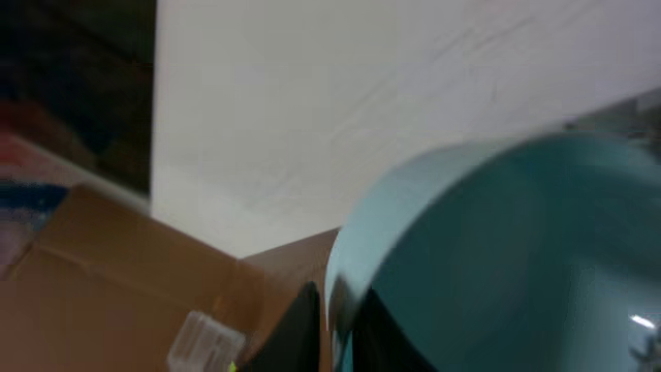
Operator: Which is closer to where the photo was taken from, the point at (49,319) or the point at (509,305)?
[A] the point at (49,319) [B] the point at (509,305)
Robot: [B]
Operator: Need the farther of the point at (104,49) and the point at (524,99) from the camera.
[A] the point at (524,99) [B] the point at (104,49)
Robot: [B]
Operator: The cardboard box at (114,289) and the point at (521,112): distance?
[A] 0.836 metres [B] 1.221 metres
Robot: [B]
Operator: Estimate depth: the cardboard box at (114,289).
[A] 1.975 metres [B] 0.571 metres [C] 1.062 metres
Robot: [C]
